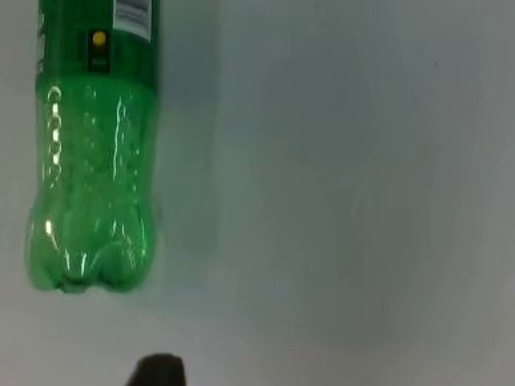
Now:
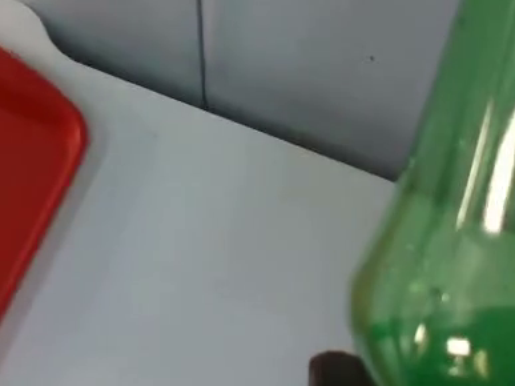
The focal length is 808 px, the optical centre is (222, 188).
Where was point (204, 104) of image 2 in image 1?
out of view
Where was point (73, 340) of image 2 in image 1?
out of view
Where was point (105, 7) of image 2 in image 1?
out of view
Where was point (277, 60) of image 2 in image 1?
out of view
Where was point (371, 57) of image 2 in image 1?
out of view
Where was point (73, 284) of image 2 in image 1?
out of view
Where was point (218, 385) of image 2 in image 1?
out of view
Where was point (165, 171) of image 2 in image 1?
out of view
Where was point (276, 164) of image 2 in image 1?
out of view
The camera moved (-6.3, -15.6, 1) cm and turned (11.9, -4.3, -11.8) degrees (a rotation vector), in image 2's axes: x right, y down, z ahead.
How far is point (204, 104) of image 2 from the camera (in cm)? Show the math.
Match in image 1: out of view, so can't triangulate
Estimated depth ~ 59.7 cm
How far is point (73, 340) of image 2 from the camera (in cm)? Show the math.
Match in image 1: out of view, so can't triangulate
Estimated depth ~ 48.9 cm
